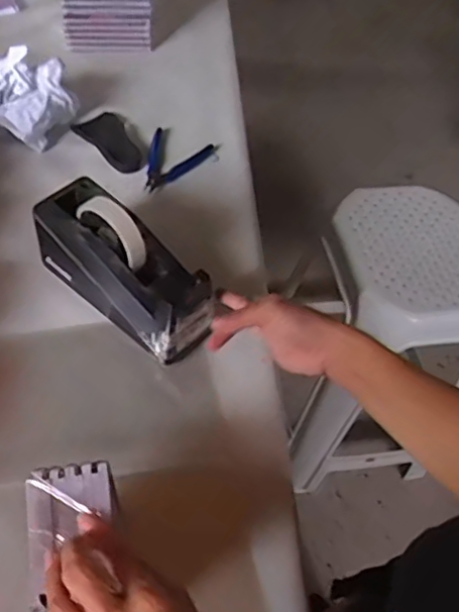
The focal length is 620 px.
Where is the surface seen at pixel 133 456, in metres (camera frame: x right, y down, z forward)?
(-0.090, 0.141, 0.567)

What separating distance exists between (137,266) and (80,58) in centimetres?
49.0

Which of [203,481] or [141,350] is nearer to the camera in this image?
[203,481]

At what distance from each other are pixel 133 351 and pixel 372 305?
53.1 centimetres

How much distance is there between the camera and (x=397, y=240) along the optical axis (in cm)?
110.0

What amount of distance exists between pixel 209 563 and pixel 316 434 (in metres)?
0.800

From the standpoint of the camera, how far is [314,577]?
1261 mm

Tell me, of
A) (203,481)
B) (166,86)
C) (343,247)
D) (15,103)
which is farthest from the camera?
(343,247)

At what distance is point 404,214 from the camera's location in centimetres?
113.5

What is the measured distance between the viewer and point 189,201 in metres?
0.768

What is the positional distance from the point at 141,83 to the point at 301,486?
90.9 cm

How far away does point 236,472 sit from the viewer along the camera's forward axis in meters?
0.569

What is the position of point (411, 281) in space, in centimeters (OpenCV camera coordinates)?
(30.3, -4.1, 105.5)

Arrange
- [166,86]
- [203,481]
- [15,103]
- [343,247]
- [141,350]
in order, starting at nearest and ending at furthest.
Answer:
[203,481] < [141,350] < [15,103] < [166,86] < [343,247]

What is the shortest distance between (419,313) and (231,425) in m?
0.546

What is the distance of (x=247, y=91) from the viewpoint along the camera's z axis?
236.2 centimetres

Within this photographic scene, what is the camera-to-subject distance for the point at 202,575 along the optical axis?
0.512 metres

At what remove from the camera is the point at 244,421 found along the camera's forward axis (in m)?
0.592

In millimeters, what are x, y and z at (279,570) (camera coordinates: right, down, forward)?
(43, 228, 529)

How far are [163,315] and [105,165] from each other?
29.4 cm

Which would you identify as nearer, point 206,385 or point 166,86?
point 206,385

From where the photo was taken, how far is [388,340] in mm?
1056

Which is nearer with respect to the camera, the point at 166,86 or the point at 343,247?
the point at 166,86
